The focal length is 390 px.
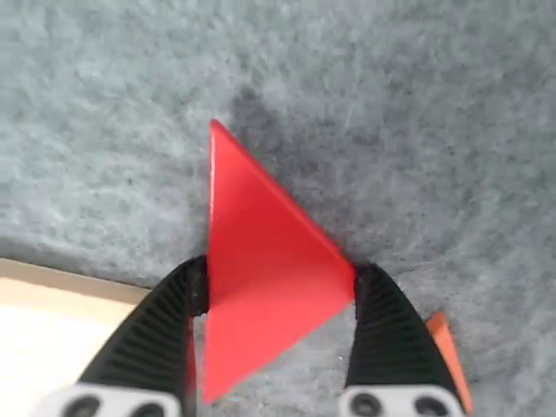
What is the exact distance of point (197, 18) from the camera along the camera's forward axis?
0.318 feet

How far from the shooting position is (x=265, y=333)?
124mm

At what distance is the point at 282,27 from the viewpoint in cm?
9.7

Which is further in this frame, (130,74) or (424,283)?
(424,283)

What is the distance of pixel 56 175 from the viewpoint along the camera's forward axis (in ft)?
0.373

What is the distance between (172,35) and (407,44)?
0.193ft

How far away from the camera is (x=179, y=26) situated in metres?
0.098

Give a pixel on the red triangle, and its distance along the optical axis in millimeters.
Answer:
(252, 208), 105 millimeters

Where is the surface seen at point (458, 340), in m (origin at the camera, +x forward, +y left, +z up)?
(0.134, -0.059, -0.045)

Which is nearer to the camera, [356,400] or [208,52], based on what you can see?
[356,400]

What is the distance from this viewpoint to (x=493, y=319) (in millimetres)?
130

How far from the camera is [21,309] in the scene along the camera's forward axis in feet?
0.420

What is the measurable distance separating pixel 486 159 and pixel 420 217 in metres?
0.024

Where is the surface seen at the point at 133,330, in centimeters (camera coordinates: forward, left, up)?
(8.9, 3.5, -2.8)

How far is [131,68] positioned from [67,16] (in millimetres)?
19

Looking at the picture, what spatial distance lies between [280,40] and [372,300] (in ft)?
0.231

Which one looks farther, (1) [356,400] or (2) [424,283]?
(2) [424,283]

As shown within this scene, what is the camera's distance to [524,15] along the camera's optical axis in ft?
0.312
